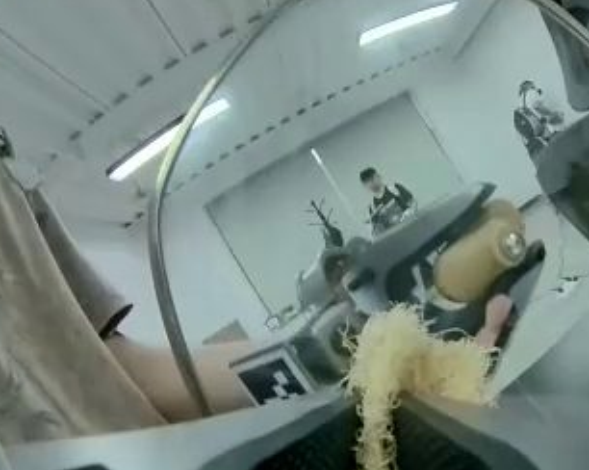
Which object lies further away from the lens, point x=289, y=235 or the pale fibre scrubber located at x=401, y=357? Point x=289, y=235 is the farther one.
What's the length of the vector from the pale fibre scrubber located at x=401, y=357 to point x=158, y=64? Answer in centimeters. roughly 270.7 cm
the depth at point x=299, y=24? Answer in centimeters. About 219.0 cm.
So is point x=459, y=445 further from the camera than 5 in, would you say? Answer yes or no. No.
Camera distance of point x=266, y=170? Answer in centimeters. 432.9 cm.
